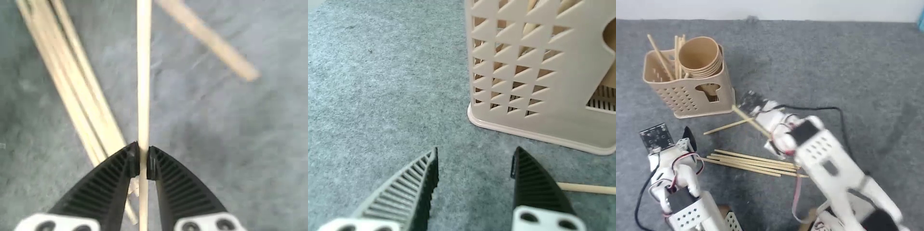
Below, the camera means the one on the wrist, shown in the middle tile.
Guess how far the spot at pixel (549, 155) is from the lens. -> 180mm.
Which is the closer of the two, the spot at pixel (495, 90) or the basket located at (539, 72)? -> The basket located at (539, 72).
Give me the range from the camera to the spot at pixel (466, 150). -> 189mm.
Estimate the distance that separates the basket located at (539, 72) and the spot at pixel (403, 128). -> 130mm.
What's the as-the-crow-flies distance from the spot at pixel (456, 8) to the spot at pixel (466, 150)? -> 218mm.
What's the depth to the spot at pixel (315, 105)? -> 233mm.
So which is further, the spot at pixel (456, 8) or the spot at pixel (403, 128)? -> The spot at pixel (456, 8).
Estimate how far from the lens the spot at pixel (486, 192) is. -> 169mm.
